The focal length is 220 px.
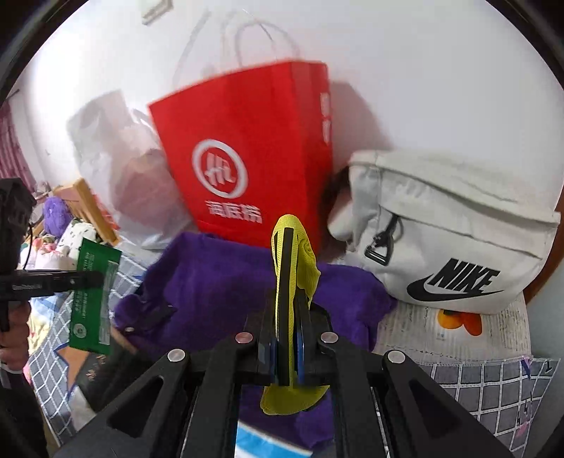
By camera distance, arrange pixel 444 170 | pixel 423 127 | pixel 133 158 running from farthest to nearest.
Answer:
pixel 133 158 > pixel 423 127 > pixel 444 170

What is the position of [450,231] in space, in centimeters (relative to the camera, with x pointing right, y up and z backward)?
(17.2, 0.9, -18.0)

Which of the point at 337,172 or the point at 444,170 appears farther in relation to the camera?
the point at 337,172

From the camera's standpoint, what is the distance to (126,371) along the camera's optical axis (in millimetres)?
171

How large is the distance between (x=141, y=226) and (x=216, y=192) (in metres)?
0.18

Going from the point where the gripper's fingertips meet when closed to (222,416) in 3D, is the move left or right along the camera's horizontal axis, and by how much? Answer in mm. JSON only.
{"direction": "left", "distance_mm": 16}

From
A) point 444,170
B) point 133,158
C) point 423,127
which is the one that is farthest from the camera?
point 133,158

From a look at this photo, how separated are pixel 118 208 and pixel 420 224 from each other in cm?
43.9

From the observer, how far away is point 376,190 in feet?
0.71

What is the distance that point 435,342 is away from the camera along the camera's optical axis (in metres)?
0.21

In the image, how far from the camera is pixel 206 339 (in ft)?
0.83

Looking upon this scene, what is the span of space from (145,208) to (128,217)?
3.8cm

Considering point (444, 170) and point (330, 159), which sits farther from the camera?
point (330, 159)

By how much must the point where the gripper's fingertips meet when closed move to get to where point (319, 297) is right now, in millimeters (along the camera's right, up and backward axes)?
(42, -39, -146)

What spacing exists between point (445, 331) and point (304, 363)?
0.876ft

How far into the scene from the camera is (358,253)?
26.3 centimetres

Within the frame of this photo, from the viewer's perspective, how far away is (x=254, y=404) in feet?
0.59

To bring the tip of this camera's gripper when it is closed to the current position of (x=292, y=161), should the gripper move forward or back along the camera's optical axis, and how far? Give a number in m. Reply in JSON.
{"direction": "forward", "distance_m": 0.089}

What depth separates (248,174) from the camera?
247mm

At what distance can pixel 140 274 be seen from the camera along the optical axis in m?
0.35

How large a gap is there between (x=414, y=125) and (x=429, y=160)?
0.09 metres

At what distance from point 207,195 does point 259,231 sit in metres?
0.10

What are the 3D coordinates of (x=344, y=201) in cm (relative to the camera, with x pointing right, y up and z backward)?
(7.8, 5.1, -27.9)

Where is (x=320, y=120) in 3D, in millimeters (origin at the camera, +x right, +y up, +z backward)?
(41, 142, -229)

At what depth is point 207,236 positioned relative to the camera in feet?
1.15

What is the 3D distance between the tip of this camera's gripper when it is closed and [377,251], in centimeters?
15.6

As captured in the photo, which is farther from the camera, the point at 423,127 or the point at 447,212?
the point at 423,127
